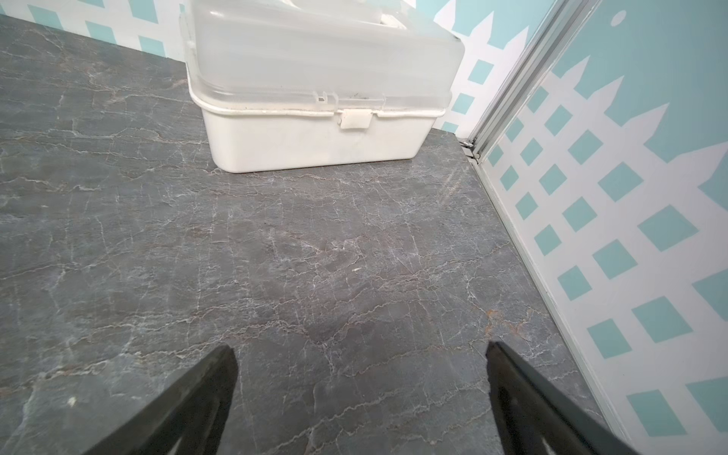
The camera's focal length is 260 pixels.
What's the left-right and up-down distance between where the gripper is pointing and the storage box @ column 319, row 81? Report lengths in centimetres. Answer in JSON. Count left and up as positive. -> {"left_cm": 3.5, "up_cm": 9.0}
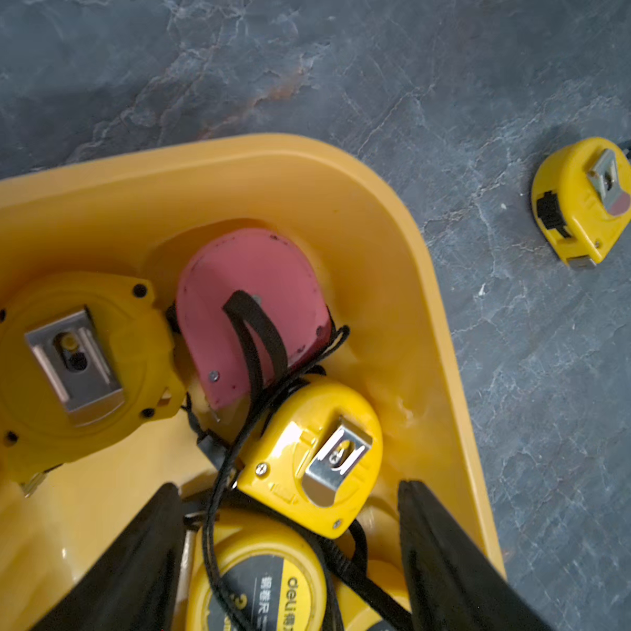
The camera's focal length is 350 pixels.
What's the left-right and up-down distance between where the gripper is pointing and the tape measure @ column 76, row 373? Report lengths in centimetres. Answer in JSON. Count left and up as positive. -> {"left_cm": 6.7, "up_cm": 1.9}
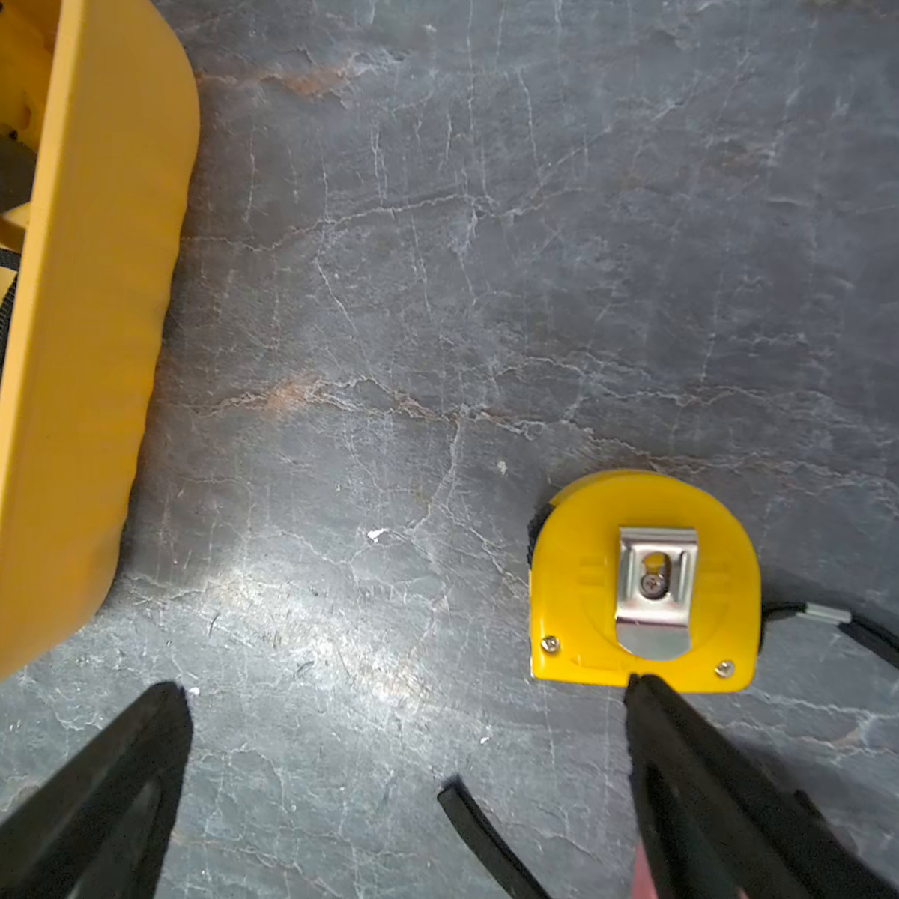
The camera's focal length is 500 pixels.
What's the left-right and up-down distance between where the gripper is pointing and the half-hidden tape measure @ column 644, row 557? Report lengths in centimetres. Answer in JSON. Count left and up as positive. -> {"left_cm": -6.2, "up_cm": 0.3}
